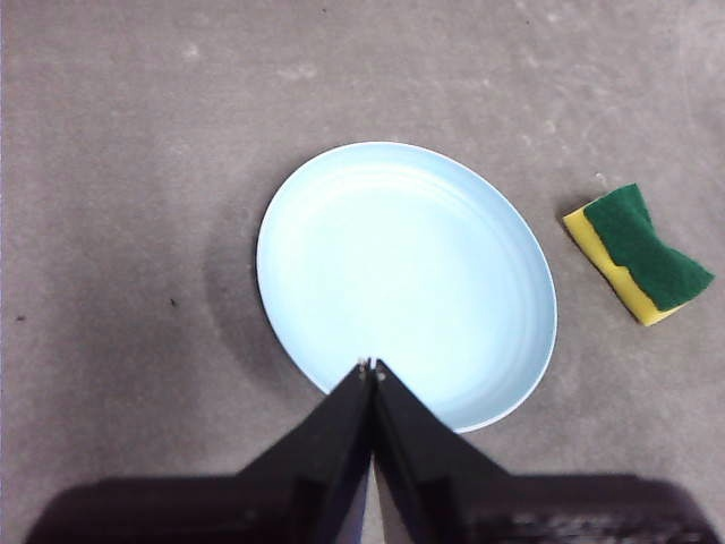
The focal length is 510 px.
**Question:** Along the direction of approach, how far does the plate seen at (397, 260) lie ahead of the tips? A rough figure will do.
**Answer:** About 0.21 m.

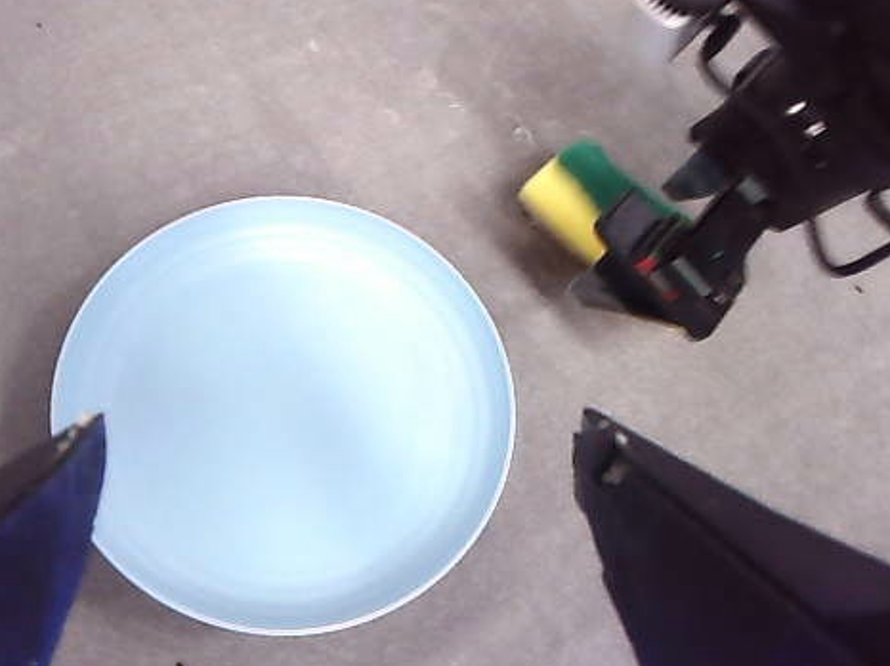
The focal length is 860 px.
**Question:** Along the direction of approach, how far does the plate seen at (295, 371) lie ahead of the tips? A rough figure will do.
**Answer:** About 0.24 m.

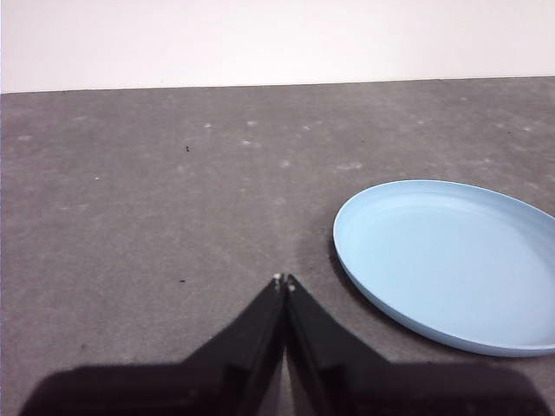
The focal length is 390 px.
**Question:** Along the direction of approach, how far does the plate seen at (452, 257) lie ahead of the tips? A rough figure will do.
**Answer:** About 0.17 m.

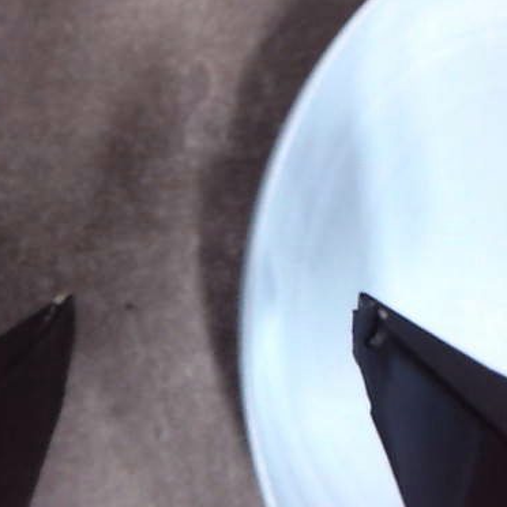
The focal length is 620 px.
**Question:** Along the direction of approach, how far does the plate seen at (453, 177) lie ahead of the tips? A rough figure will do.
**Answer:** About 0.04 m.

